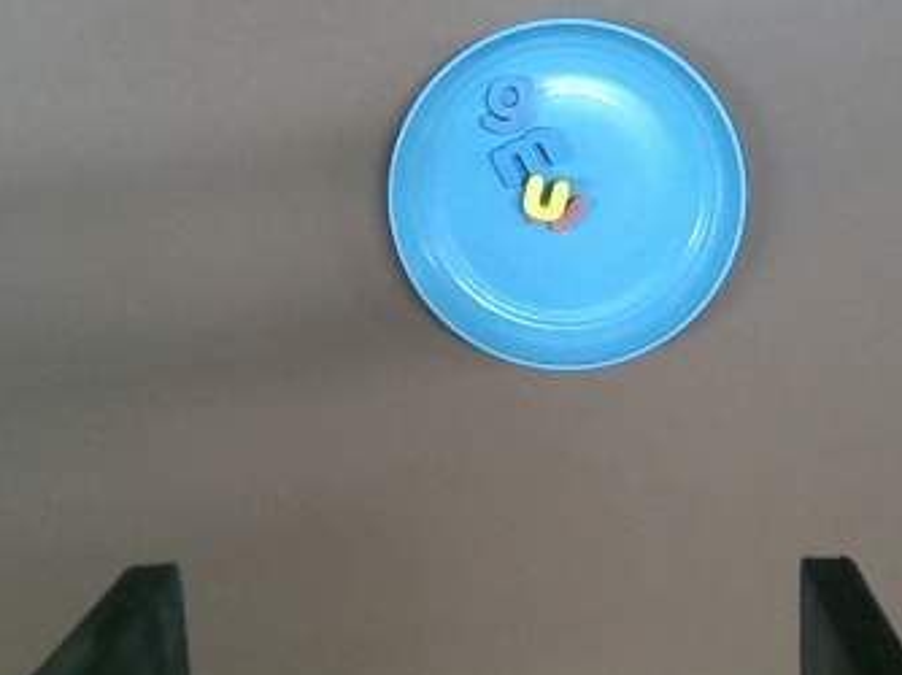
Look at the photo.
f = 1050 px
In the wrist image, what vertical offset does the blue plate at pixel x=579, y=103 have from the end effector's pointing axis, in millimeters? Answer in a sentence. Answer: It's 62 millimetres up.
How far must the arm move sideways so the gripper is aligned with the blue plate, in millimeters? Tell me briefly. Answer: Just about 23 millimetres right.
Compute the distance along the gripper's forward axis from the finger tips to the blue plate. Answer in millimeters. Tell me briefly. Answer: 434 millimetres or so.
